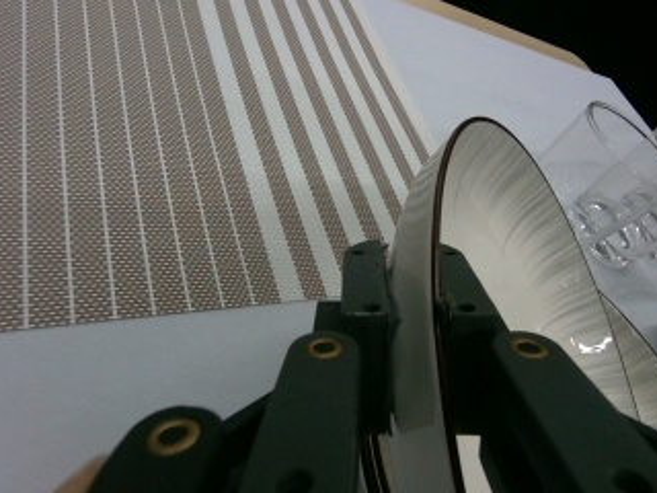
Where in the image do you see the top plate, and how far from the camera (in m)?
[504, 237], 0.186 m

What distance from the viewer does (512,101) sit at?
1.375 ft

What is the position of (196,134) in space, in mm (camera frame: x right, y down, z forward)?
(-66, -56, 229)

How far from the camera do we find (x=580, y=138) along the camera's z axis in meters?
0.249

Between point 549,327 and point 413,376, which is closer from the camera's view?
point 413,376

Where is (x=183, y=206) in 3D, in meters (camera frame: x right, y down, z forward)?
(-0.064, -0.018, 0.203)

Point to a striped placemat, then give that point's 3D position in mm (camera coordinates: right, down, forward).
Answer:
[116, 155], at (-93, -40, 203)

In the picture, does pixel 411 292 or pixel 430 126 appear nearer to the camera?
pixel 411 292

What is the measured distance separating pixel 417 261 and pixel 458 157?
0.083 metres

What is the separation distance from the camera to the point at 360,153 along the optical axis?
0.902 feet

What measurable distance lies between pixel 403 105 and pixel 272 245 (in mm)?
177

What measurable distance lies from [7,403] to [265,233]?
0.368 feet

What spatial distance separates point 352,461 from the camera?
0.164 feet

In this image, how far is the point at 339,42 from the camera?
34.0 centimetres

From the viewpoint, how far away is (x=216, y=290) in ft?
0.612

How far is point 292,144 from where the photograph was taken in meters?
0.254

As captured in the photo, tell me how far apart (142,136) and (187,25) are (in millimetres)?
102

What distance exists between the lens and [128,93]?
22.7 centimetres

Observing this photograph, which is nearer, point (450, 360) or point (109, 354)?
point (450, 360)
